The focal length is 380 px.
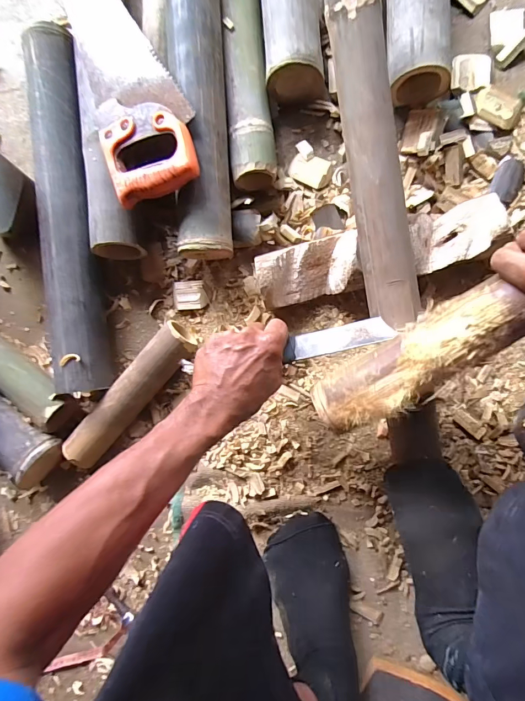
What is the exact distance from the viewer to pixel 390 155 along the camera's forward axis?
41.1cm

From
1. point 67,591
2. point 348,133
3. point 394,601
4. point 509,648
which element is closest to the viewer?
point 67,591

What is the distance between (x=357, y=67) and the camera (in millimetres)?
401

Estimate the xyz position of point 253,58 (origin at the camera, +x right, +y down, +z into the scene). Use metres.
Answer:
(-0.012, -0.376, 0.496)

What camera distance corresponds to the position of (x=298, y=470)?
52.6cm

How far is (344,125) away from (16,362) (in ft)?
1.734

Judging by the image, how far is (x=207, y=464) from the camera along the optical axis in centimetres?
54.0

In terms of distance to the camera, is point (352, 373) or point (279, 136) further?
point (279, 136)

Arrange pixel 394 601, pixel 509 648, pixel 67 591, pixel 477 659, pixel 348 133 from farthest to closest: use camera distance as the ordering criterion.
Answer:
pixel 394 601, pixel 348 133, pixel 477 659, pixel 509 648, pixel 67 591

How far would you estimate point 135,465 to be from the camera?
34.3 cm

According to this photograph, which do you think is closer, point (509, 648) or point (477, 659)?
point (509, 648)

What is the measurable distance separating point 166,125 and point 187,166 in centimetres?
5.7

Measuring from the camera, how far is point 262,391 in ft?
1.339

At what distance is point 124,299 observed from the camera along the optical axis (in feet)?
1.866

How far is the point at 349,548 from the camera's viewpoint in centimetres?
50.9

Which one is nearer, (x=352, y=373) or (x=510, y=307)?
(x=510, y=307)

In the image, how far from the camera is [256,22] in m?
0.498

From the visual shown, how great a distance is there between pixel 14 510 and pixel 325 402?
52.9 centimetres

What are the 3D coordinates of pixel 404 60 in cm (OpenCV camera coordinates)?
(16.8, -34.3, 45.4)

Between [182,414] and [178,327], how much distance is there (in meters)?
0.185

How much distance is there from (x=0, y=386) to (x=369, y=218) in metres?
0.537

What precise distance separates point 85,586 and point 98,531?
0.122 ft

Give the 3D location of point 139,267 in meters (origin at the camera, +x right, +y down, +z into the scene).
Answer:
(-0.181, -0.122, 0.567)
